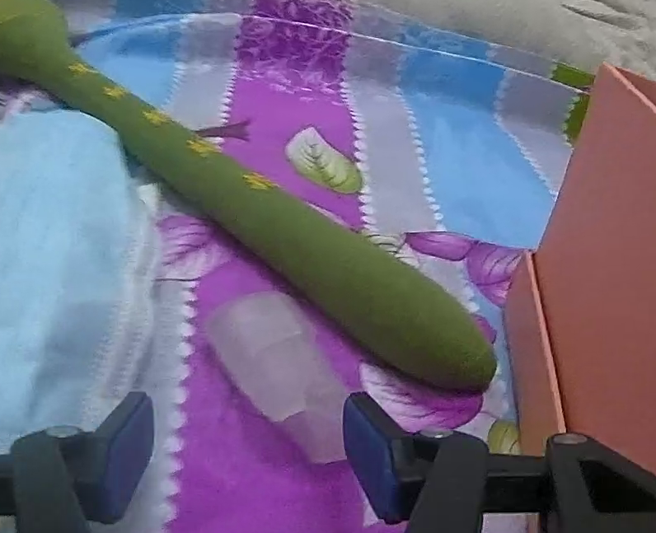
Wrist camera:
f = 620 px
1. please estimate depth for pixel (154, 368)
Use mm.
202 mm
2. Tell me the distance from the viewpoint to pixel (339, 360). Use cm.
22.4 cm
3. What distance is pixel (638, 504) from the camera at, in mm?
81 mm
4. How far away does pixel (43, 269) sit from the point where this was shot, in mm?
186 mm
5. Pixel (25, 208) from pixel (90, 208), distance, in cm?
2.5 cm
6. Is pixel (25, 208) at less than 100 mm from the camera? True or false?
false
